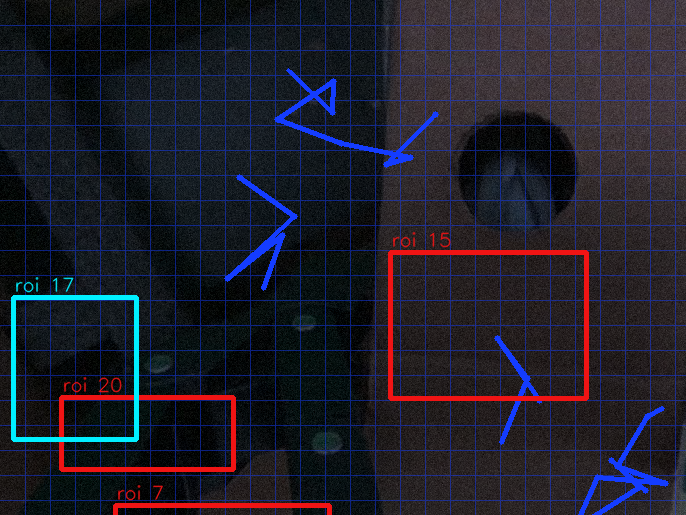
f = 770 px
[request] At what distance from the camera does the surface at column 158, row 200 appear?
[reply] 56 cm
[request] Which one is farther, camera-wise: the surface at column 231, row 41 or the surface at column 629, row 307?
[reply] the surface at column 231, row 41
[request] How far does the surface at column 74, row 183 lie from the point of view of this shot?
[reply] 45 cm
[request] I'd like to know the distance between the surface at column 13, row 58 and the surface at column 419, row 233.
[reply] 39 cm
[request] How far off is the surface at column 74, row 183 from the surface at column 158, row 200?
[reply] 11 cm
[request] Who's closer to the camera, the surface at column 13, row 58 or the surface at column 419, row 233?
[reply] the surface at column 419, row 233
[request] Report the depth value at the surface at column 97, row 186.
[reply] 45 cm
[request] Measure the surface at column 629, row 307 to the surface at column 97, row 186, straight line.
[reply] 39 cm
